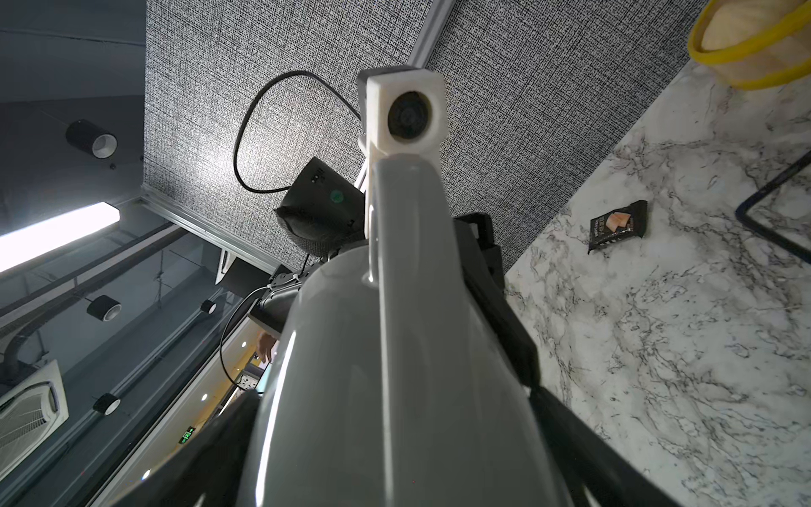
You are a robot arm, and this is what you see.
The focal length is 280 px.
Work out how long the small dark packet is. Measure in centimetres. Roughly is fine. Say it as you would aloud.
nine centimetres
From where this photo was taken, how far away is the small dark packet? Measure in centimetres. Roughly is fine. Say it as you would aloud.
forty-one centimetres
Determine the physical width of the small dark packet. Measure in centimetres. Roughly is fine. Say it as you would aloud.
five centimetres
